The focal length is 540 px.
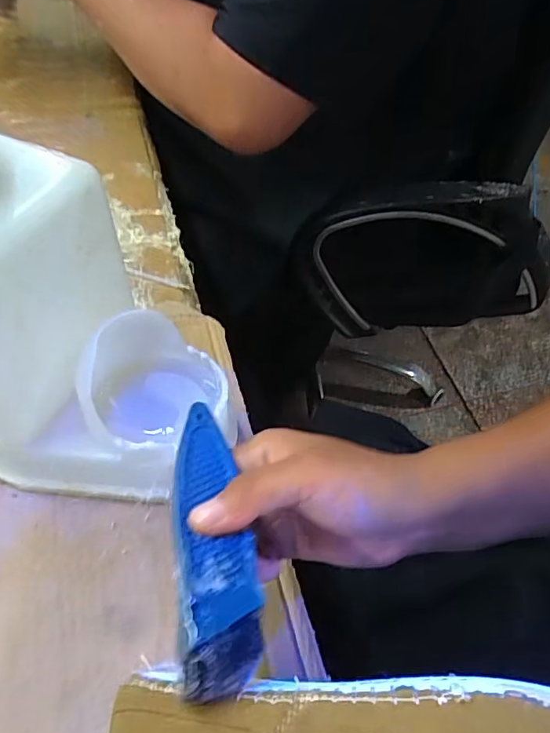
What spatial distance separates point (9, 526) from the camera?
339 millimetres

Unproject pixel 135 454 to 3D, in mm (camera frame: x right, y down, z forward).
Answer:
(-80, 53, 319)

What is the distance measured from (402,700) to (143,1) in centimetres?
61.9

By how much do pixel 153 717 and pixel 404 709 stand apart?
106mm

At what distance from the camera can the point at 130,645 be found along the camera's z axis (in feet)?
0.981

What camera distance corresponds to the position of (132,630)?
0.304 metres

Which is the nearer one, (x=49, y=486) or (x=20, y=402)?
(x=20, y=402)

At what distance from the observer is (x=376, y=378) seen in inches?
53.45

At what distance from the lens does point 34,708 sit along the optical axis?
0.281m

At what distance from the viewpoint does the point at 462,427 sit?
127.2cm

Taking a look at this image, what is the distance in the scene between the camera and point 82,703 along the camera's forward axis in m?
0.282

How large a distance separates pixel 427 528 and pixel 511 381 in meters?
1.268

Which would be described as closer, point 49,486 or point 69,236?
point 69,236

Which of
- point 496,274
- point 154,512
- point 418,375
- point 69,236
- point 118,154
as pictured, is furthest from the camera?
point 418,375

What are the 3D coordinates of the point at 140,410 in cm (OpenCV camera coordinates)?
(-8.6, 3.0, 35.9)

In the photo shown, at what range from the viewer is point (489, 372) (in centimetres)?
141.4

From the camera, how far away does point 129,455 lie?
32.0 cm

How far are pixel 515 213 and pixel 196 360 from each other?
1.923 feet

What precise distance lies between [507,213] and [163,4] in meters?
0.484

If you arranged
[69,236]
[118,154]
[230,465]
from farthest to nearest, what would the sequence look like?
[118,154] → [69,236] → [230,465]

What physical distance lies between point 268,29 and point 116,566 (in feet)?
1.537

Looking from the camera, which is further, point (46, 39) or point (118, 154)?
point (46, 39)

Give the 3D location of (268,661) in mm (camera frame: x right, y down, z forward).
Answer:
(-3, 169, 295)
